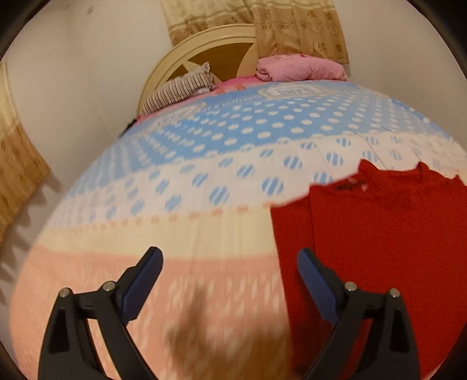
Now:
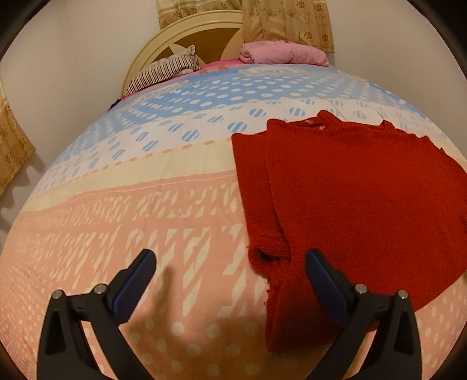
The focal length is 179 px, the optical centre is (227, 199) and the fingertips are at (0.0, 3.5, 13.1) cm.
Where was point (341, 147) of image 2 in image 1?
[388, 217]
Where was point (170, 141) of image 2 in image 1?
[196, 201]
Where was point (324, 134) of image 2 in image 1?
[370, 201]
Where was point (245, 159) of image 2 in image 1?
[286, 236]
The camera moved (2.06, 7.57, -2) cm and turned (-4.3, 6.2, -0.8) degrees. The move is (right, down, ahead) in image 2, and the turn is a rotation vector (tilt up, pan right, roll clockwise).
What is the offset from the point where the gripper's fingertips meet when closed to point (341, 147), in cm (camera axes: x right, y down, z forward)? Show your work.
Same point in image 1: (388, 217)
Lens distortion: too large to triangulate
Depth by eye ≈ 16.7 cm
Right of the camera ≈ 13.0 cm
Down from the camera ≈ -5.9 cm
Offset = (right, down, depth) - fingertips = (13.0, -5.9, 16.7) - (0.0, 3.5, 13.1) = (13.0, -9.4, 3.6) cm
Is that point where the fingertips would close? no
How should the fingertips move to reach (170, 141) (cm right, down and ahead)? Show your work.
Same point in image 1: (196, 201)
Lens distortion: too large to triangulate
Depth by eye ≈ 26.6 cm
Right of the camera ≈ -9.2 cm
Down from the camera ≈ -9.3 cm
Offset = (right, down, depth) - fingertips = (-9.2, -9.3, 26.6) - (0.0, 3.5, 13.1) = (-9.2, -12.8, 13.5) cm
Is that point where the fingertips would close? no
